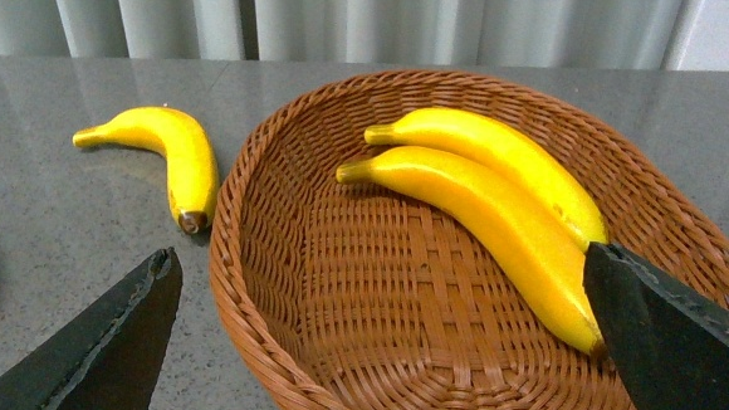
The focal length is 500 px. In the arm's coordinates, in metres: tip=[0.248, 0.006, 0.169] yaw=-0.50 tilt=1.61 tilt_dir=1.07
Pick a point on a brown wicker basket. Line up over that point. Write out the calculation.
Brown wicker basket: at (381, 327)
Where the gripper would land: below the image
Offset right in the image: about 0.016 m
Offset up in the image: about 0.114 m
Image right, in the arm's axes = (cos(yaw), sin(yaw)) = (cos(-0.50), sin(-0.50)) = (0.878, -0.479)
Image up, in the arm's axes = (-sin(yaw), cos(yaw)) = (0.479, 0.878)
Move = offset right * image right + offset up * image up = 0.016 * (0.878, -0.479) + 0.114 * (0.479, 0.878) = (0.069, 0.092) m
Goal = tip + move = (0.248, 0.006) + (0.069, 0.092) = (0.317, 0.098) m
Distance to move = sqrt(0.069^2 + 0.092^2) = 0.115 m
Lined up before the move (within 0.02 m)? 0.115 >= 0.02, so no
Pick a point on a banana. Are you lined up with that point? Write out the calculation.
Banana: at (164, 130)
Where the gripper would land: below the image
Offset right in the image: about -0.146 m
Offset up in the image: about 0.287 m
Image right, in the arm's axes = (cos(yaw), sin(yaw)) = (cos(-0.50), sin(-0.50)) = (0.878, -0.479)
Image up, in the arm's axes = (-sin(yaw), cos(yaw)) = (0.479, 0.878)
Move = offset right * image right + offset up * image up = -0.146 * (0.878, -0.479) + 0.287 * (0.479, 0.878) = (0.009, 0.322) m
Goal = tip + move = (0.248, 0.006) + (0.009, 0.322) = (0.257, 0.328) m
Distance to move = sqrt(0.009^2 + 0.322^2) = 0.322 m
Lined up (within 0.02 m)? 0.322 >= 0.02, so no
